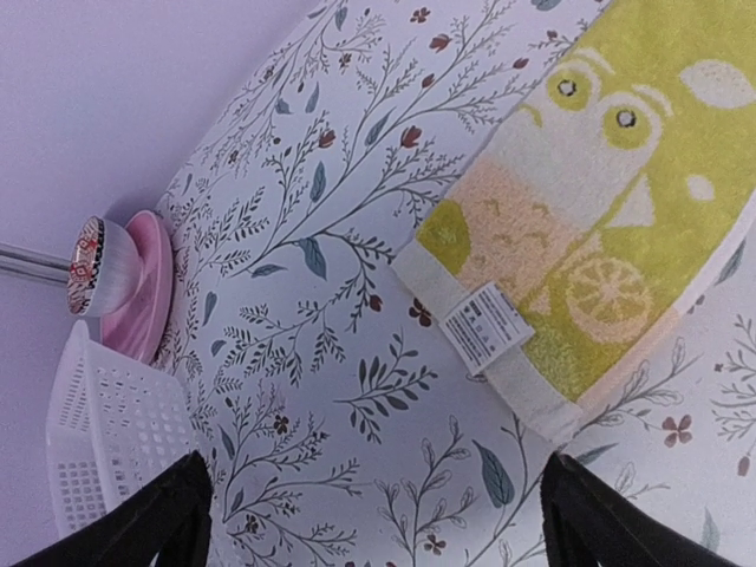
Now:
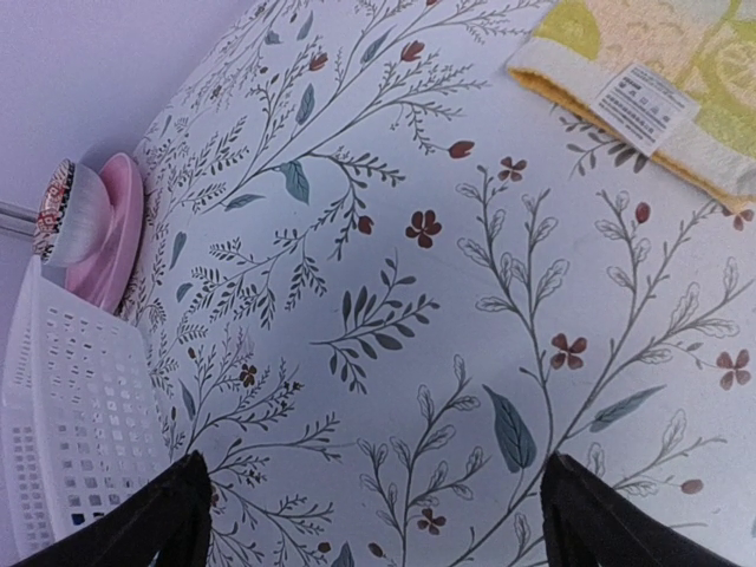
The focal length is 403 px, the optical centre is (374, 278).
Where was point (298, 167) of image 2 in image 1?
[315, 244]
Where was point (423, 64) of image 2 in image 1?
[420, 151]
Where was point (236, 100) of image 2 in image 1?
[253, 169]
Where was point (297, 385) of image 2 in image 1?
[323, 435]
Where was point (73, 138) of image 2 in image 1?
[99, 193]
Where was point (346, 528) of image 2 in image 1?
[367, 550]
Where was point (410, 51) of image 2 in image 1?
[409, 137]
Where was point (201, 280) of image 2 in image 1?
[234, 339]
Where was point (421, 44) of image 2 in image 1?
[418, 130]
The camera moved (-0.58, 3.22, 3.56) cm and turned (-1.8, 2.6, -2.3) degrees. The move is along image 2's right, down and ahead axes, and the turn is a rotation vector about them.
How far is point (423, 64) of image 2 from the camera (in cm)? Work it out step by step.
In image 1: (420, 151)
Lens distortion: too large to triangulate
Depth by eye: about 19.1 cm
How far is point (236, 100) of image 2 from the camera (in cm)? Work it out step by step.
In image 1: (253, 169)
Lens distortion: too large to triangulate
Depth by eye: about 28.6 cm
